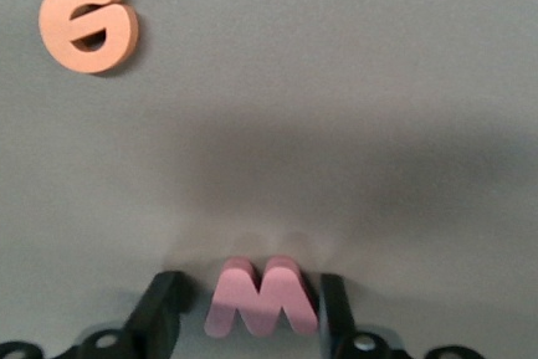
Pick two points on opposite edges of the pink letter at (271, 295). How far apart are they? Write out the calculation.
Physical size ~ 2.9 cm
Edges: (213, 297), (307, 295)
Size in the image = sqrt((307 - 213)**2 + (297 - 295)**2) = 94 px
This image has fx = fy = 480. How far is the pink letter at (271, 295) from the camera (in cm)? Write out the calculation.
Distance from the camera = focal length * physical size / size in the image = 480 * 2.9 / 94 = 14.8 cm
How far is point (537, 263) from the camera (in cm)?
15.1
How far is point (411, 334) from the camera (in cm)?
15.7
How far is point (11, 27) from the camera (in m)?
0.139
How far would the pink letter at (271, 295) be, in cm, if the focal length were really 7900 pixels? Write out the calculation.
Distance from the camera = focal length * physical size / size in the image = 7900 * 2.9 / 94 = 243.7 cm
